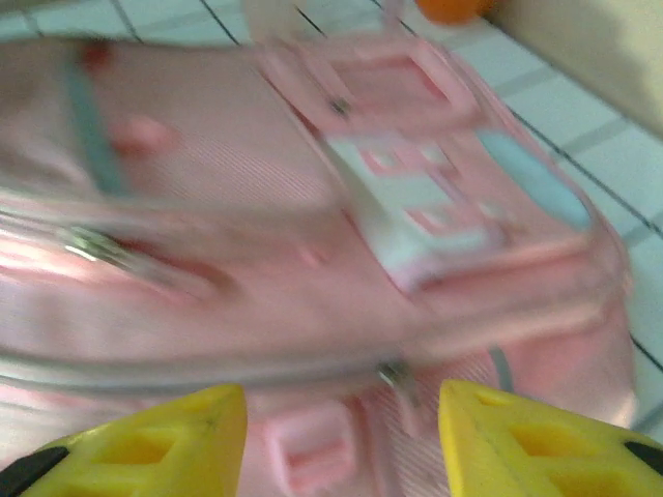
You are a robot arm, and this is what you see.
At what distance from the camera does the spot at (x=472, y=101) appear? Use cm.
=> 31.2 centimeters, roughly.
Compute the depth of the spot at (x=563, y=154) in camera coordinates. Use cm.
=> The spot at (x=563, y=154) sits about 38.7 centimeters away.
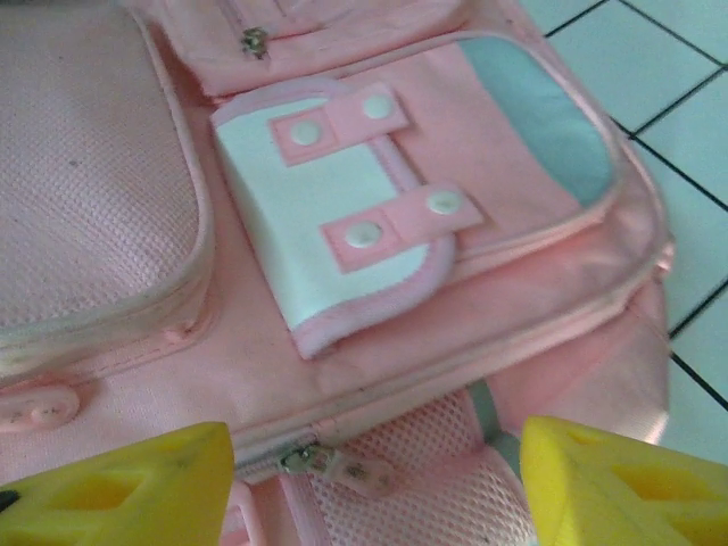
At what distance from the camera does the spot at (x=716, y=245) appear? Use cm.
=> 25.8 centimeters, roughly.
Compute the depth of the spot at (x=491, y=440) in camera coordinates. Use cm.
=> The spot at (x=491, y=440) sits about 16.8 centimeters away.
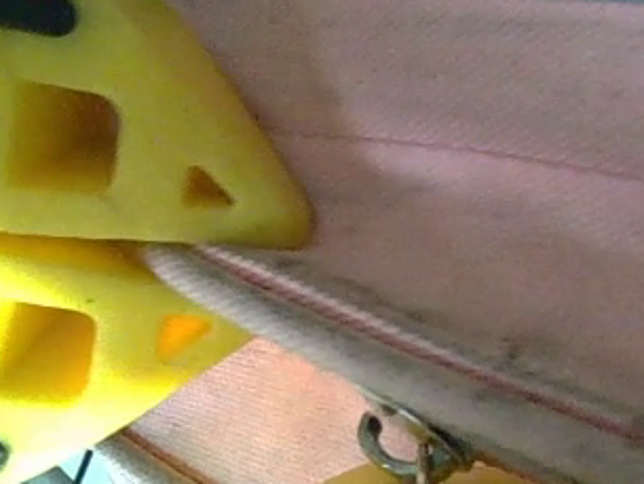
At what distance from the camera does the spot at (x=463, y=208) appear? Use cm.
=> 8.7 centimeters, roughly.
Compute the depth of the spot at (x=220, y=322) in camera coordinates. Use cm.
=> The spot at (x=220, y=322) sits about 9.7 centimeters away.
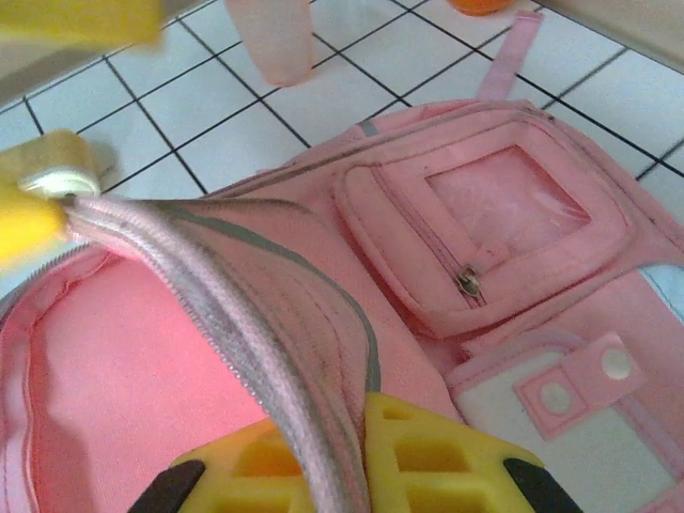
At what distance from the camera does the spot at (x=653, y=336) appear? Use cm.
=> 19.7 centimeters, roughly.
Compute the depth of the spot at (x=199, y=267) in camera coordinates. Use cm.
=> The spot at (x=199, y=267) sits about 7.1 centimeters away.
